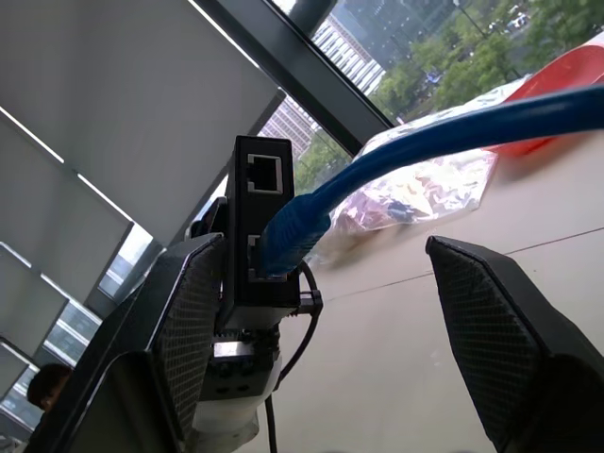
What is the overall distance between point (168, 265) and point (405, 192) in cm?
47.9

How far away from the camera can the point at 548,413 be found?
0.199ft

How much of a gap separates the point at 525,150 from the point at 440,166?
115 mm

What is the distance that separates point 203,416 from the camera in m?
0.21

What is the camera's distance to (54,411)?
0.182ft

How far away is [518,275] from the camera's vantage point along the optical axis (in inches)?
2.89

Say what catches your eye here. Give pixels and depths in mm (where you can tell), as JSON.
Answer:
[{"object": "box", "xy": [252, 275], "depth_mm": 113}, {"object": "blue Ethernet cable", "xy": [453, 132]}]

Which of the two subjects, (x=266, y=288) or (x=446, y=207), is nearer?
(x=266, y=288)

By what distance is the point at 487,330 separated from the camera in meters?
0.07

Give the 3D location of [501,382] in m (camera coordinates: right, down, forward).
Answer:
(0.038, 0.029, 0.068)

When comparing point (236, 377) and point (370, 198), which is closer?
point (236, 377)

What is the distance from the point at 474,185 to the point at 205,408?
14.93 inches

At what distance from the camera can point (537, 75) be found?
1.443 ft

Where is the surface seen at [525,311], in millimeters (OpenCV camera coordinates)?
(40, 15, 65)

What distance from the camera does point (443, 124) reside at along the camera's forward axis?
0.06 meters

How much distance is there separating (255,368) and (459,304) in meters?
0.13

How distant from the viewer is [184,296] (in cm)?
7.1

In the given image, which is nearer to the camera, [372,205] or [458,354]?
[458,354]
